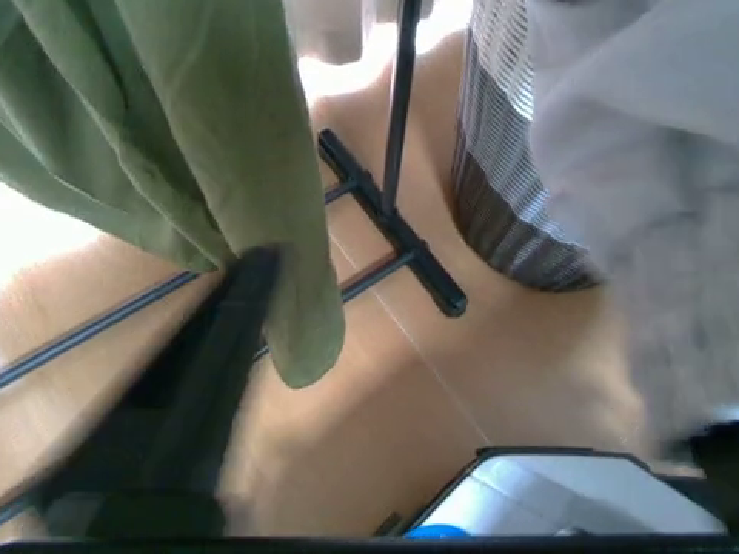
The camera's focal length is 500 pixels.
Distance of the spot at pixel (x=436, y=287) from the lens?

785 millimeters.

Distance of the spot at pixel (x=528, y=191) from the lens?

563 millimeters.

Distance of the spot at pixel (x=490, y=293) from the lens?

804 millimeters.

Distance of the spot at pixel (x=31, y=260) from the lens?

781 millimeters.

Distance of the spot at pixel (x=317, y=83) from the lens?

915 millimeters.

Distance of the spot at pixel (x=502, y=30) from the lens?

477 millimeters.

